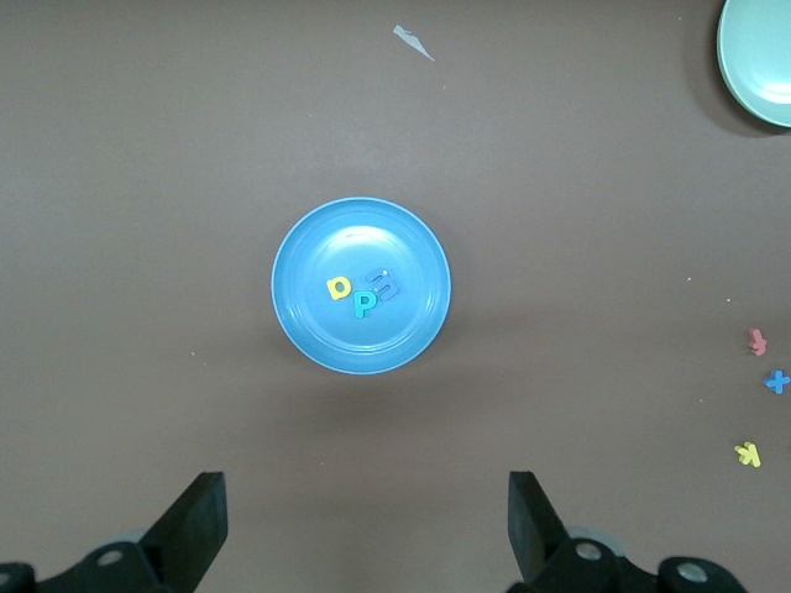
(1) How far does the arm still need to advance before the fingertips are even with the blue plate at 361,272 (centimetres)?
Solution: 38.8
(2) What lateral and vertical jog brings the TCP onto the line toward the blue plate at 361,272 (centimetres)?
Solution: 3.3 left, 6.2 up
